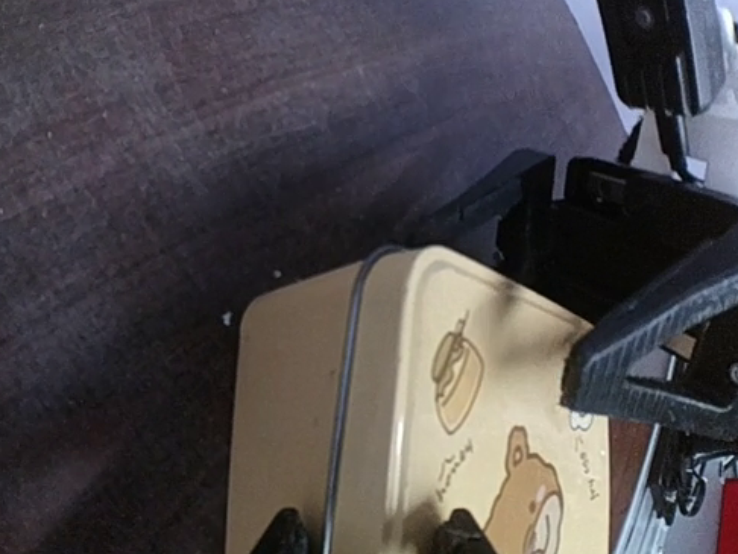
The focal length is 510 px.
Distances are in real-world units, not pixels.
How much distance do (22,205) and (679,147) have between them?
0.201 metres

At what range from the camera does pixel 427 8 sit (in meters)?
0.236

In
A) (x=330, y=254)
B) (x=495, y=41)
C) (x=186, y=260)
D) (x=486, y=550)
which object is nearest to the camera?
(x=486, y=550)

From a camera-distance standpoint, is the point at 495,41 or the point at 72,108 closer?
the point at 72,108

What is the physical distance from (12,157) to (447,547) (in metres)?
0.126

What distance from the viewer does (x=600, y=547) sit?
0.483 ft

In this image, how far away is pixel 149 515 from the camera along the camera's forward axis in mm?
108

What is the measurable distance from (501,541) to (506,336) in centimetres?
4.9

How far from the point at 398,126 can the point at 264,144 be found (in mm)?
67

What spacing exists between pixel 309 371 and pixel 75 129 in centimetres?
8.4

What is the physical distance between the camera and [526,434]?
119mm

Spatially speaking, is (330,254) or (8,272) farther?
(330,254)

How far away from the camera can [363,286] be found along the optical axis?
3.97 inches

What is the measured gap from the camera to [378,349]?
93 millimetres

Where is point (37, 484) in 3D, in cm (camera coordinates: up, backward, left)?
(-4.7, -9.1, 7.4)

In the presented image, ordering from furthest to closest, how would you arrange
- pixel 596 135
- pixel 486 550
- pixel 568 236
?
pixel 596 135, pixel 568 236, pixel 486 550

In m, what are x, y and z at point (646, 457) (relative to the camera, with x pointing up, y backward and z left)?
(-0.140, -0.339, -0.213)

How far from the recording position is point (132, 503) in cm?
10.6

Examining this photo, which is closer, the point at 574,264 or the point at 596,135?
the point at 574,264

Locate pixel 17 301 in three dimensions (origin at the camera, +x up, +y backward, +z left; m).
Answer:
(-0.006, -0.096, 0.079)

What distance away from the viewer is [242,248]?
5.55 inches

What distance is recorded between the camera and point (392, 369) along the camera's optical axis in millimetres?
89

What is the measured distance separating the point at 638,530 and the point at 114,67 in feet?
1.357
